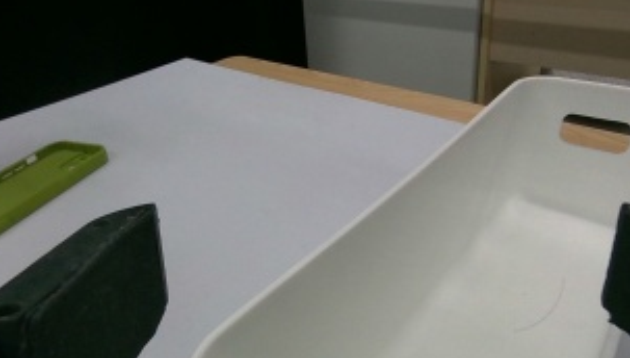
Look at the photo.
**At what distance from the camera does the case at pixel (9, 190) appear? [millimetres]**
426 mm.

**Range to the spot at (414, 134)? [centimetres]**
44.1 cm.

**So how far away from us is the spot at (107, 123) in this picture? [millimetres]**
553 mm.

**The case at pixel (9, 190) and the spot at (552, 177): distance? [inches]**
18.0 in.

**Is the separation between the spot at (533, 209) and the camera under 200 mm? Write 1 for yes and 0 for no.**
0

